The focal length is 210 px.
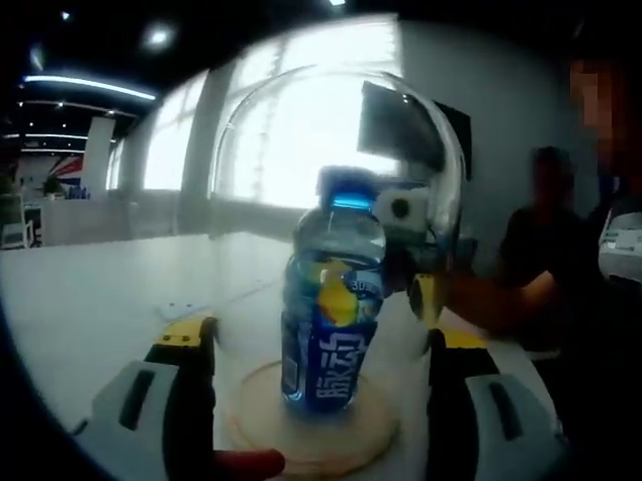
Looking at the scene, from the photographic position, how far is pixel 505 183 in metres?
0.86

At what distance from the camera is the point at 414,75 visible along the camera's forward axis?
1040 mm

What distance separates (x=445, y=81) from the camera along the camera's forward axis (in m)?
0.95

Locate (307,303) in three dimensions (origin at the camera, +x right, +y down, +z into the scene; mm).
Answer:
(-8, 37, 123)

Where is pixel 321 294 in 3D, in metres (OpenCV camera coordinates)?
(0.000, 0.031, 0.119)

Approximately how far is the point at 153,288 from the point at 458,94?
1725 millimetres

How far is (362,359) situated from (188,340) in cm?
11.8

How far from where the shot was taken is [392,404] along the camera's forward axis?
0.544ft

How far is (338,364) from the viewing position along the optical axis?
0.413 feet

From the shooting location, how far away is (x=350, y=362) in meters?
0.13

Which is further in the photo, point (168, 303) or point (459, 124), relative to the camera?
point (459, 124)

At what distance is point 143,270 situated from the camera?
0.41 metres

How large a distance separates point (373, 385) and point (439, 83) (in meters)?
1.61

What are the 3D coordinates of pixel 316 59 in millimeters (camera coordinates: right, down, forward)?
(-45, -1560, 1353)

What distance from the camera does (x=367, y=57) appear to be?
116.8 centimetres

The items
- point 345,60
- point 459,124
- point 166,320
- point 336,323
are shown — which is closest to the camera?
point 336,323

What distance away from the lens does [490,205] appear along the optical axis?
91.7cm

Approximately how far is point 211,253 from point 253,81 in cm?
193.9

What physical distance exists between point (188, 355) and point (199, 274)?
1.613ft

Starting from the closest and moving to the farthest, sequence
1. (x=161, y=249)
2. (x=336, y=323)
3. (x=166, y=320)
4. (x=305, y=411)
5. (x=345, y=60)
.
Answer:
(x=336, y=323), (x=305, y=411), (x=166, y=320), (x=161, y=249), (x=345, y=60)

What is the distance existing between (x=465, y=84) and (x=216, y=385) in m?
1.75

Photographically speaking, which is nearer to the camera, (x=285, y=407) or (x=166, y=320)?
(x=285, y=407)

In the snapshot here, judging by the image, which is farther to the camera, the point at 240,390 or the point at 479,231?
the point at 479,231
